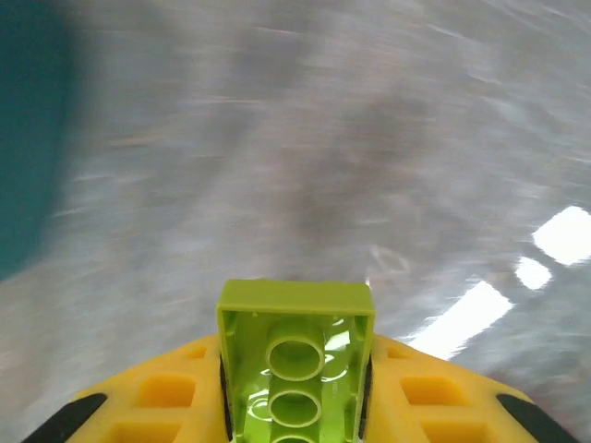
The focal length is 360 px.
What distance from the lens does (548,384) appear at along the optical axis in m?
0.142

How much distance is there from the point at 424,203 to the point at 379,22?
2.60 inches

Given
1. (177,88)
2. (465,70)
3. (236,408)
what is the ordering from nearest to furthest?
(236,408) → (465,70) → (177,88)

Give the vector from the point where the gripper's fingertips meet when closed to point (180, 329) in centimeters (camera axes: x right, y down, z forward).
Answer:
(-5.8, 1.8, 8.0)

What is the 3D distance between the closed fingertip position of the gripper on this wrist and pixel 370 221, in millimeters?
65

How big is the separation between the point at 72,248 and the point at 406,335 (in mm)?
162

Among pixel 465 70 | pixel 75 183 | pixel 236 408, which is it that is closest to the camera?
pixel 236 408

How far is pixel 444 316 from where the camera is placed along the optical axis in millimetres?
144

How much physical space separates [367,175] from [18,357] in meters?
0.218

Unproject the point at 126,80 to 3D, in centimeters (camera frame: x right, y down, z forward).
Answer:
(-7.2, -5.7, 14.9)

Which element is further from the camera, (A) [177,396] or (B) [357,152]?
(B) [357,152]

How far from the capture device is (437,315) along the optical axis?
145 millimetres

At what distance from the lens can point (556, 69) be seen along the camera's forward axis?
0.382ft

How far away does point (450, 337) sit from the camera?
146 mm

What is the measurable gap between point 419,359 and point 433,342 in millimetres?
80

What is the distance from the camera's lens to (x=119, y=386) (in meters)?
0.065

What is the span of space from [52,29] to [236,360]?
15.4cm

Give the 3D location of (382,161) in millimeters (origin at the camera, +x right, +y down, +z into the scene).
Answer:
(31, -21, 135)

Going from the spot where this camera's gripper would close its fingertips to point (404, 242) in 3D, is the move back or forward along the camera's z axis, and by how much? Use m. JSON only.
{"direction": "forward", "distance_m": 0.047}

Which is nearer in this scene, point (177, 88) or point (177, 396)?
point (177, 396)

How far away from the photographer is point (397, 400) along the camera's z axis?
0.202 feet

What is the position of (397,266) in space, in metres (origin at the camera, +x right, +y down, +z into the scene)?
(0.039, 0.019, 0.143)

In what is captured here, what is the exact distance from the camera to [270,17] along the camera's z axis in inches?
5.17

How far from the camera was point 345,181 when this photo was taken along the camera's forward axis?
0.458 feet

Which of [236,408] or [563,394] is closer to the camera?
[236,408]

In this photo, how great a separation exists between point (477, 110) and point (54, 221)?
0.625ft

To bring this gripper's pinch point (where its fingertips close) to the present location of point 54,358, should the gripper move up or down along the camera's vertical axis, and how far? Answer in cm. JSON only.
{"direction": "down", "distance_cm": 4.2}
